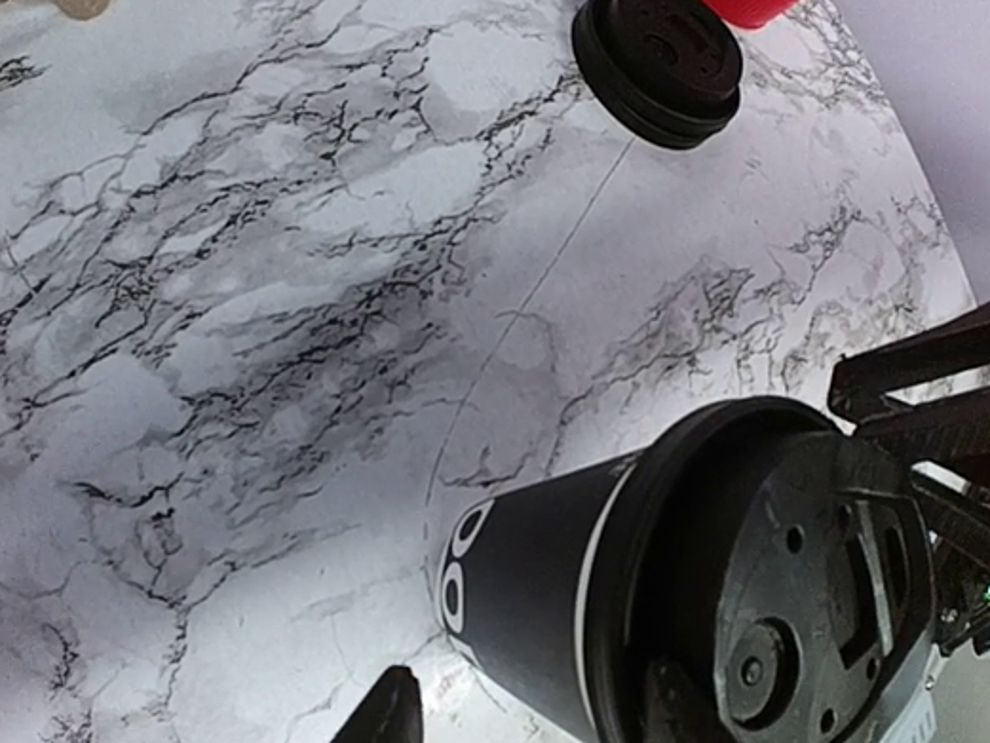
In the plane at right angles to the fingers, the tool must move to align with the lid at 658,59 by 5.7 cm right and 9.9 cm up.
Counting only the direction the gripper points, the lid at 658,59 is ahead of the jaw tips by 22.5 cm.
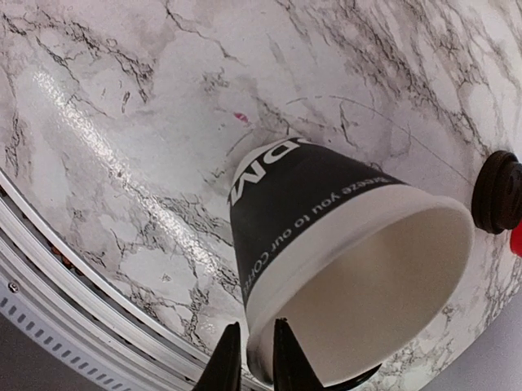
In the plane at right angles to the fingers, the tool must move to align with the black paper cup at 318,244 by 1.6 cm right and 4.4 cm up.
